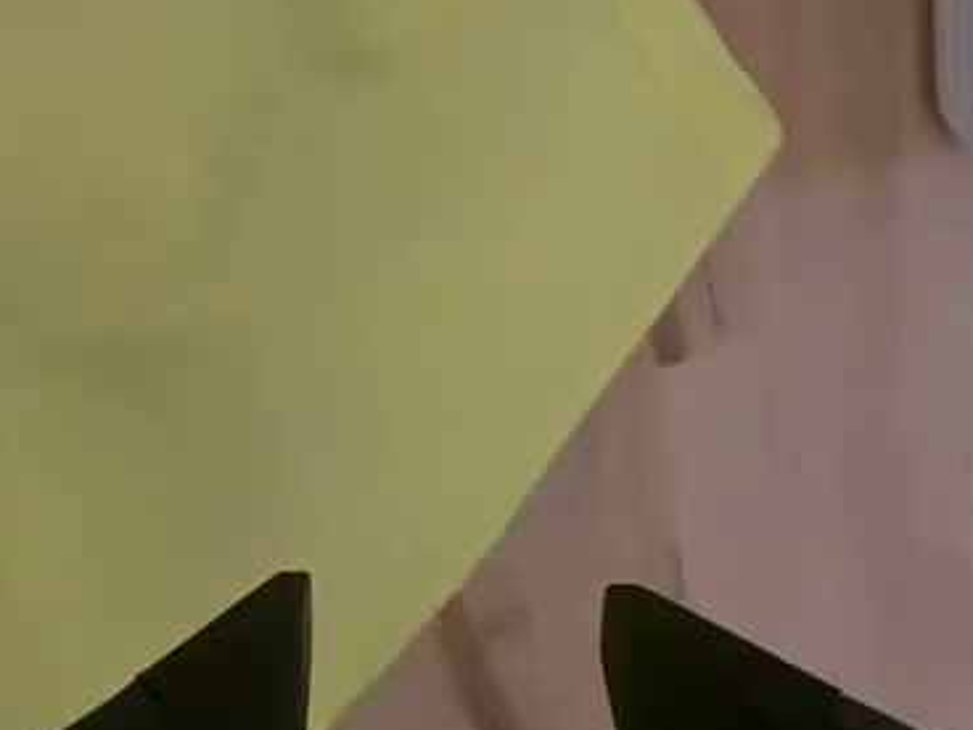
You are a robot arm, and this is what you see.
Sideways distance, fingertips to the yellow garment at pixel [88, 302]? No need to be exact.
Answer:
left: 6 centimetres
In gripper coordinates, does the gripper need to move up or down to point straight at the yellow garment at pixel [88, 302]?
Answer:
up
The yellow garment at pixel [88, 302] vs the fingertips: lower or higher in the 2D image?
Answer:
higher
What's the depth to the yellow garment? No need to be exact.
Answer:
around 15 centimetres
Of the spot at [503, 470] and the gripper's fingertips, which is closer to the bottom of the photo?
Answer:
the gripper's fingertips
